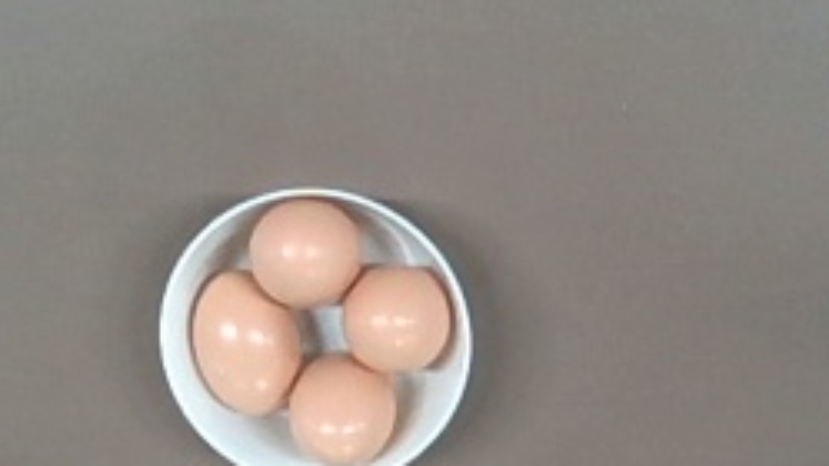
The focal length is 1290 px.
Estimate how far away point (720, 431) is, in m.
0.543
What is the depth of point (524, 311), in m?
0.529
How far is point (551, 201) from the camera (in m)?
0.513
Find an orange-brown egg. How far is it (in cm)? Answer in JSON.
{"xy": [341, 414], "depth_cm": 49.3}
